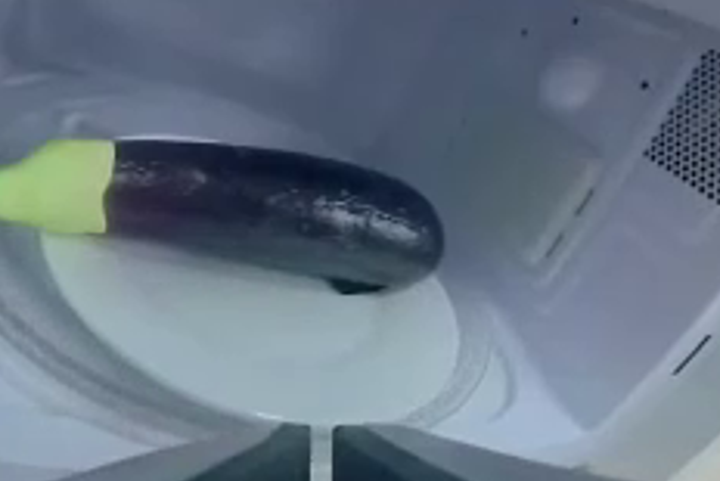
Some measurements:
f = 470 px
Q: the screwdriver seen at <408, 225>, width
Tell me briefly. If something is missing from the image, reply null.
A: null
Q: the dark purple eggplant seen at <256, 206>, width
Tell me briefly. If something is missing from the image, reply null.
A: Roughly 4.2 centimeters.
